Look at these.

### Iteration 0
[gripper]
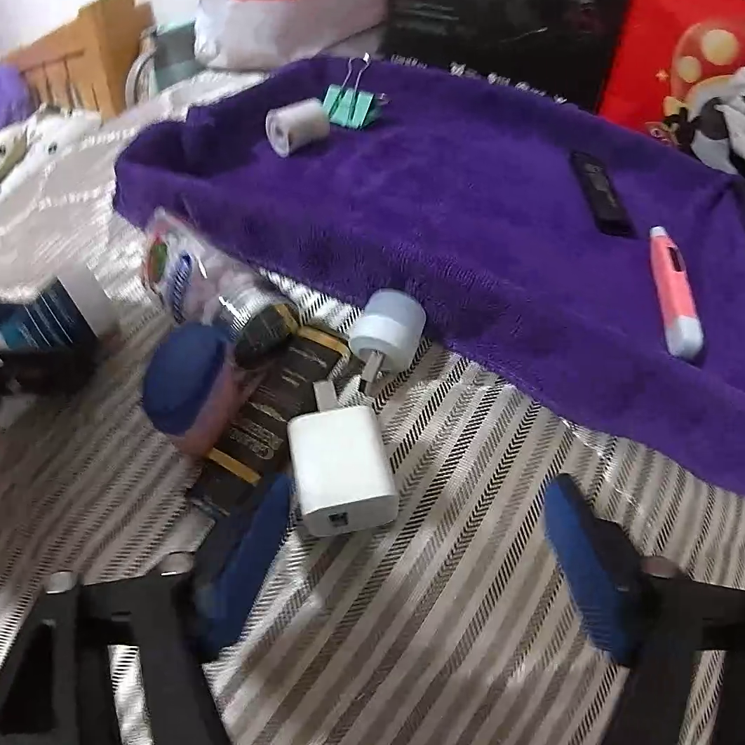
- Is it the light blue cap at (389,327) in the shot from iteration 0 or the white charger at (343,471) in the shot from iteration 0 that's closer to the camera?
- the white charger

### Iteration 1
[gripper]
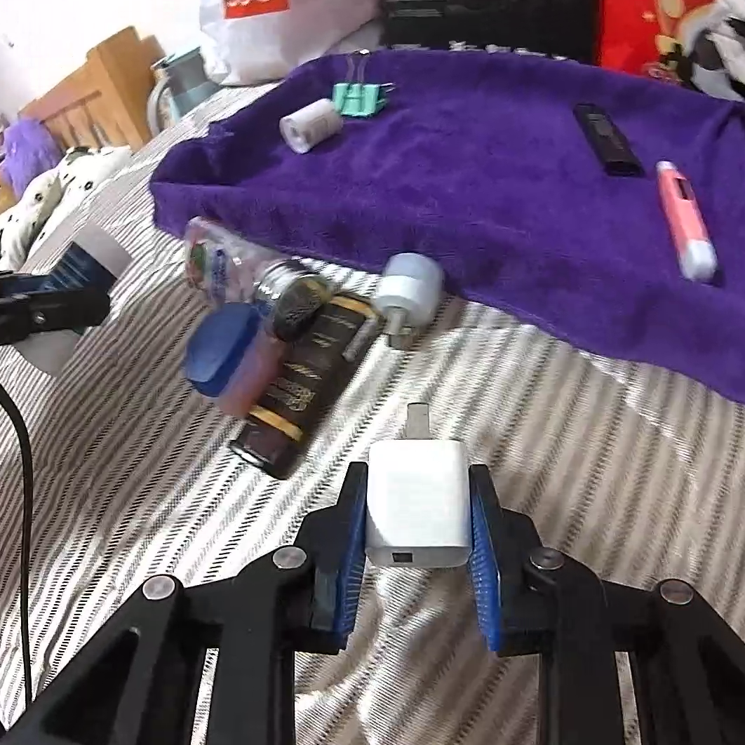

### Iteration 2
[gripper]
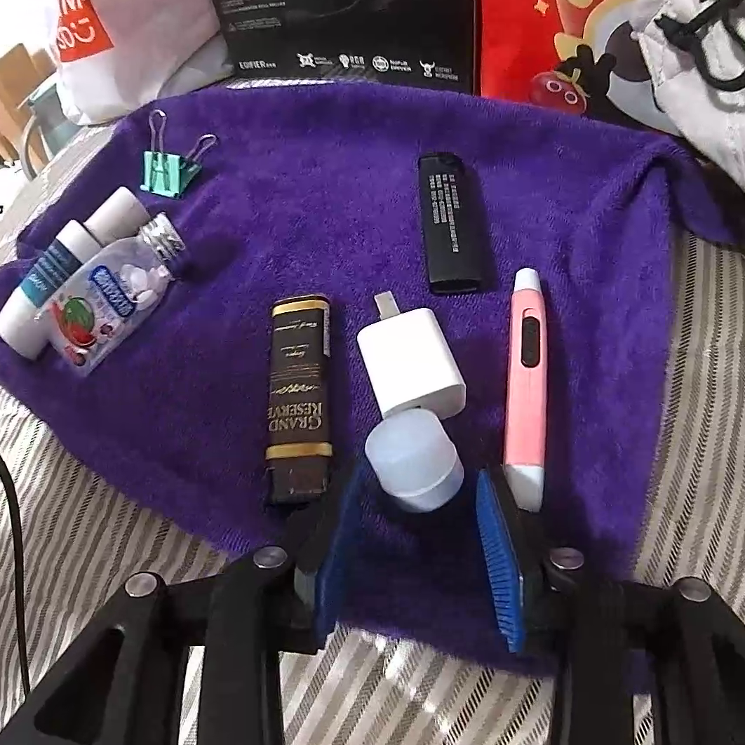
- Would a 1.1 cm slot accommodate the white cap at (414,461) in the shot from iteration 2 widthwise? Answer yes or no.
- no
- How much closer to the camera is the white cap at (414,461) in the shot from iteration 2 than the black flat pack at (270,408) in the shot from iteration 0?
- 2.1 cm
